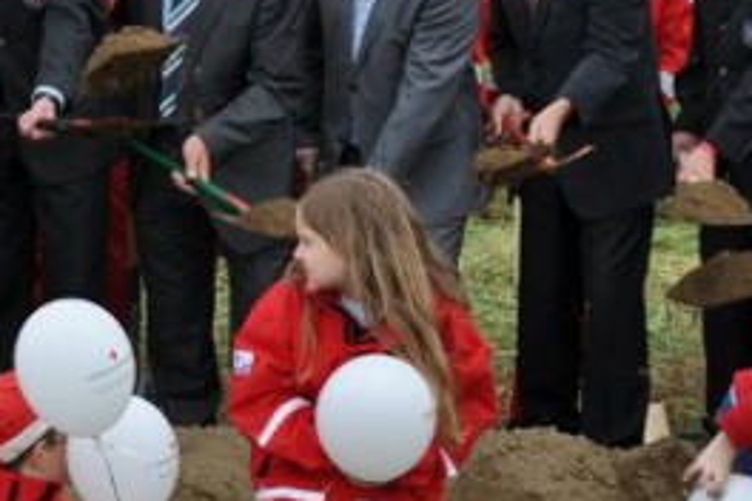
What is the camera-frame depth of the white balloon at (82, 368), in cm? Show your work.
Edges: (74, 298), (74, 437)
True size across the view ≈ 28.3 cm
Size in pixels = 437 − 298 = 139 px
Focal length ≈ 2710 px
Distance from the camera = focal length × true size / size in pixels = 2710 × 28.3 / 139 = 551.7 cm
